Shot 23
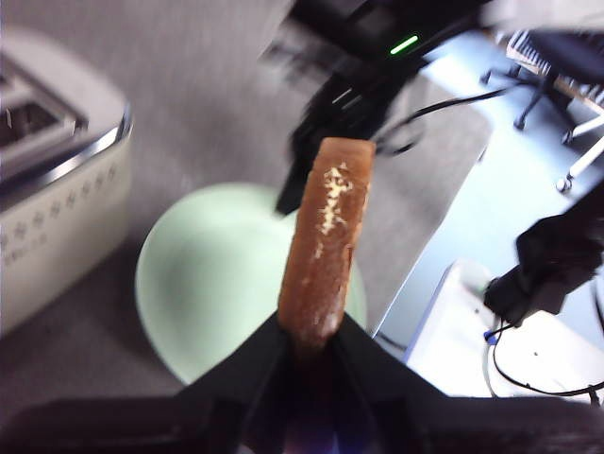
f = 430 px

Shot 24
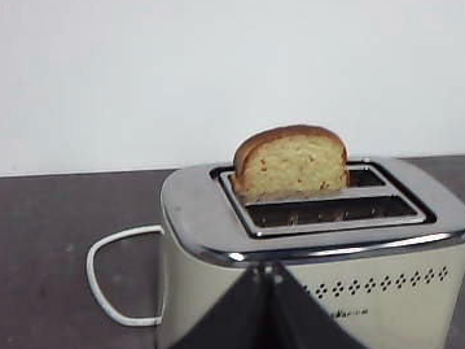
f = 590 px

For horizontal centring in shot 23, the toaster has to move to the right.
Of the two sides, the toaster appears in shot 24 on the right.
